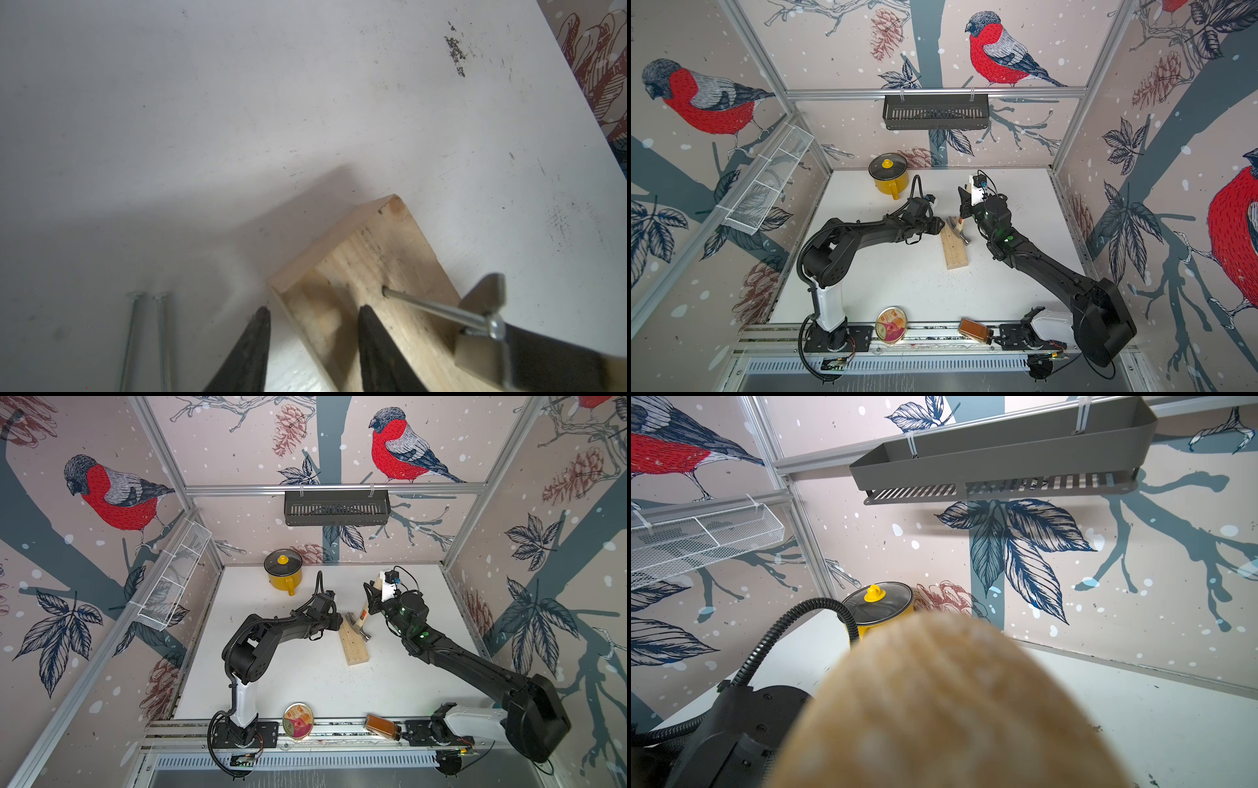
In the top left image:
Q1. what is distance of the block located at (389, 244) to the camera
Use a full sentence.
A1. Measured from the camera, the block located at (389, 244) is 4.3 in away.

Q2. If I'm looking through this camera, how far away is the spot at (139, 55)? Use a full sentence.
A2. The distance between the lens and the spot at (139, 55) is 5.0 in.

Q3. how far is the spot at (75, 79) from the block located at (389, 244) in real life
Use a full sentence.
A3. The spot at (75, 79) lies at a distance from the block located at (389, 244) of about 7.0 in.

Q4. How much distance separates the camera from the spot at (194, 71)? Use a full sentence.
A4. In camera coordinates, the spot at (194, 71) has a depth of 5.3 in.

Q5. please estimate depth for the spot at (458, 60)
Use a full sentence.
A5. The spot at (458, 60) lies at roughly 9.6 in from the camera.

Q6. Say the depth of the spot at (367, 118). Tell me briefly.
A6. The spot at (367, 118) is at a depth of 7.0 in.

